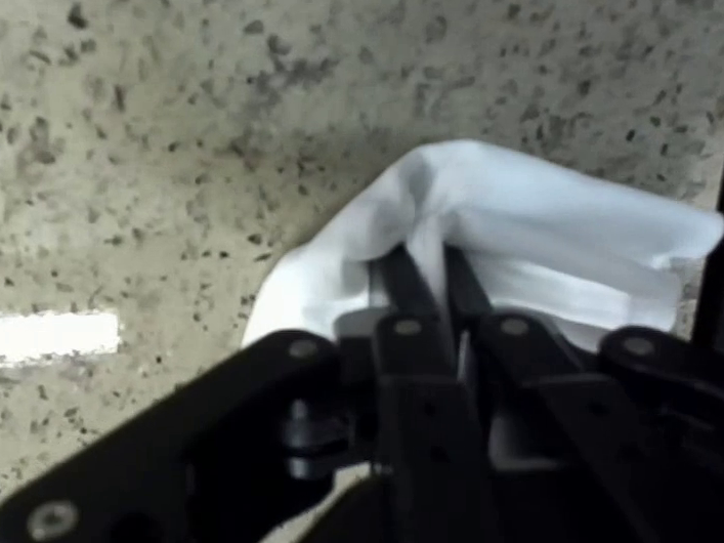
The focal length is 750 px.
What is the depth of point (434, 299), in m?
0.158
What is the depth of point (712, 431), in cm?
11.2
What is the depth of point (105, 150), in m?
0.152
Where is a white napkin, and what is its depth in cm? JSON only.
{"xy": [572, 242], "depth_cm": 17.0}
